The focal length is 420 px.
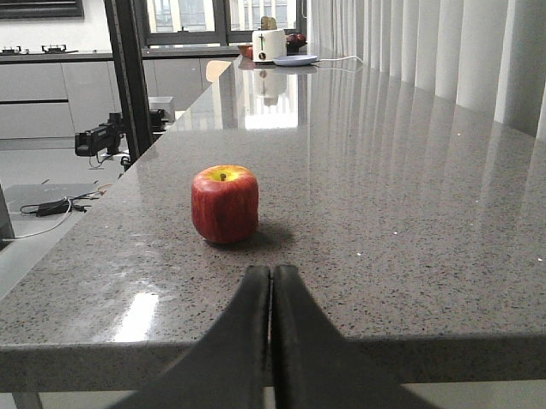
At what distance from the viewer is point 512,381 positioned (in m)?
0.290

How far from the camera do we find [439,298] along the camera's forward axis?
31.9 cm

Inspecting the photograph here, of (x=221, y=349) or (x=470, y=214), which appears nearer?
(x=221, y=349)

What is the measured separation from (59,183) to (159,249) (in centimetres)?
313.9

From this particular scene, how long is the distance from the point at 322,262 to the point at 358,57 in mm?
1571

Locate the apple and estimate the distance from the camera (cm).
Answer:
(226, 205), 38.1 cm

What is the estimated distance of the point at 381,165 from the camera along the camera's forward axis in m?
0.600

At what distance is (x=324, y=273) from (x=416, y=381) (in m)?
0.102

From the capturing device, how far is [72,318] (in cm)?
31.9

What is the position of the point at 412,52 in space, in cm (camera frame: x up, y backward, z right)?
(43.6, -120.6, 39.9)

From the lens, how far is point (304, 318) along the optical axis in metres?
0.090

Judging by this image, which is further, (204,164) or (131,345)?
(204,164)

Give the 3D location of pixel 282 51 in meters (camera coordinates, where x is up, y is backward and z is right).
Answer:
(0.782, -2.130, 0.046)

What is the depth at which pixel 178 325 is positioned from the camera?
0.998ft

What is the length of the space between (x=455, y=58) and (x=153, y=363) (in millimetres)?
954

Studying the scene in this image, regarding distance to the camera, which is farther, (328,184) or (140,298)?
(328,184)

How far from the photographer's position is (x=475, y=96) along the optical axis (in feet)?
2.885

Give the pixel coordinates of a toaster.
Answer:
(270, 43)

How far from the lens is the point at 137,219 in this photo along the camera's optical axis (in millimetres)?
476
